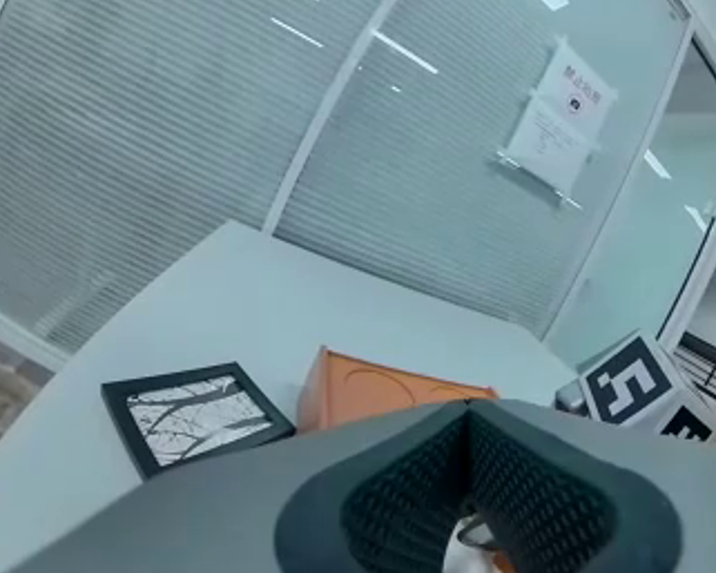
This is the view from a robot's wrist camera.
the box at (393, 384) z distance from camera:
40.2cm.
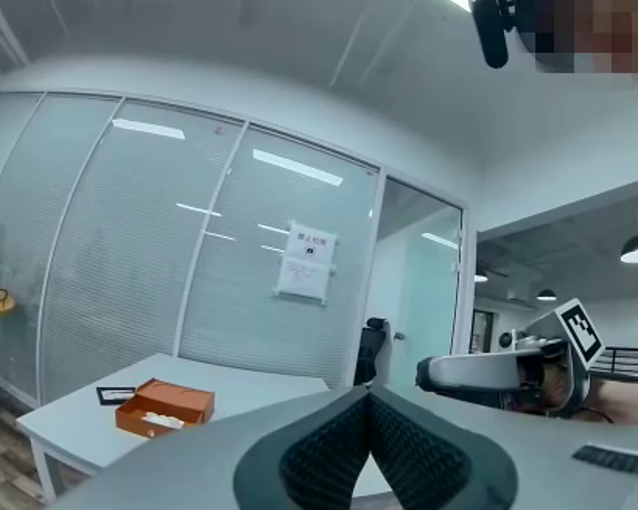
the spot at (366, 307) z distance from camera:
157.1cm.
